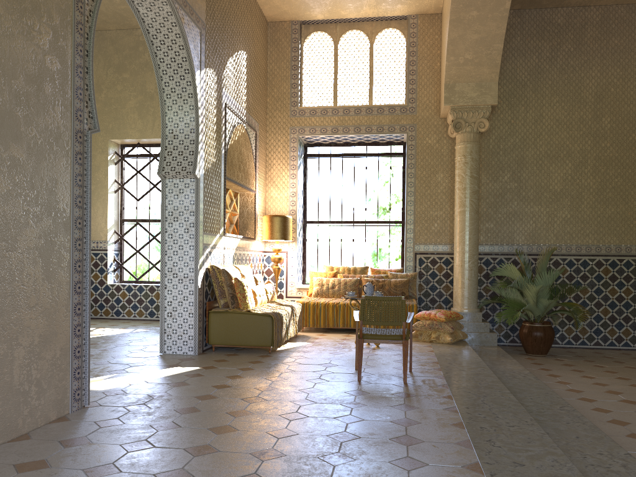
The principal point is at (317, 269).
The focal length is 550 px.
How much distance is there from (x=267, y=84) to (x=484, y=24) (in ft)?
18.5

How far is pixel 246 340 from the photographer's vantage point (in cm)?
990

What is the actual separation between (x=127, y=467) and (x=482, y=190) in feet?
37.7

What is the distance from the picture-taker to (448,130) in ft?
45.5

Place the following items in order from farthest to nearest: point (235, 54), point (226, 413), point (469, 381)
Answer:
point (235, 54)
point (469, 381)
point (226, 413)

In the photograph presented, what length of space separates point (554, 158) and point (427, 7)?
4.86m

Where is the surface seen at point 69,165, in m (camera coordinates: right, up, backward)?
(-2.65, 1.11, -5.86)

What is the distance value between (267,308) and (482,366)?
412 centimetres

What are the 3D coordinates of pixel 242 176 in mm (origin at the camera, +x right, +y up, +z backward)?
(-1695, 2092, -12351)

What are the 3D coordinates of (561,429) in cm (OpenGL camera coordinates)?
(276, -182, -623)

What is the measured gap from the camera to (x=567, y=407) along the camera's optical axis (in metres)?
7.21

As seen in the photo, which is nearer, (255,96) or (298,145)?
(255,96)

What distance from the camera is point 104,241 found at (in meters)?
15.2

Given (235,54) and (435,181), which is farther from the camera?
(435,181)

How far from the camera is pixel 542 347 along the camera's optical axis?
12.1 meters

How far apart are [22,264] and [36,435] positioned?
162 centimetres

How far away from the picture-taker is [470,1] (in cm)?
1133

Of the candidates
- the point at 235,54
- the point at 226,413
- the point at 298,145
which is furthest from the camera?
the point at 298,145

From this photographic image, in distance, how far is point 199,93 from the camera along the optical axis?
31.7 ft

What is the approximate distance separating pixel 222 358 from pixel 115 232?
7839mm

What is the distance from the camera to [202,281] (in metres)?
9.93

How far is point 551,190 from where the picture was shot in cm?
1352

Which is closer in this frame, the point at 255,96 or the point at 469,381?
the point at 469,381
